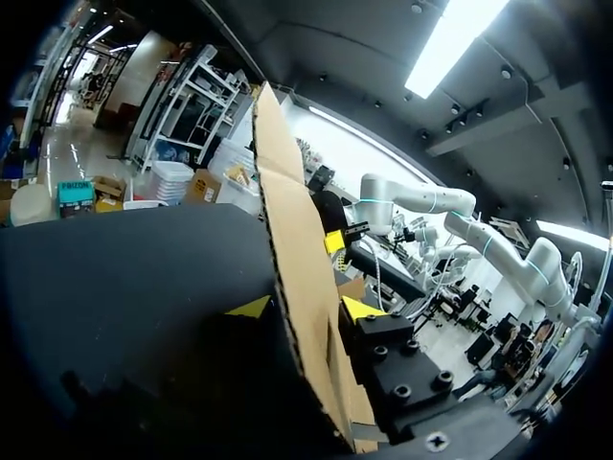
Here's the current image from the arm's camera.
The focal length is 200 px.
Pixel 196,252 is how far from the camera, in m? Tell me briefly.
Approximately 0.37 m.

So how far away from us is pixel 255,227 in this picture, in m? Tell me briefly.
0.68 m.

what is distance of pixel 455,356 to the camera
I need it in m. Tell me briefly.
The depth is 2.16 m.

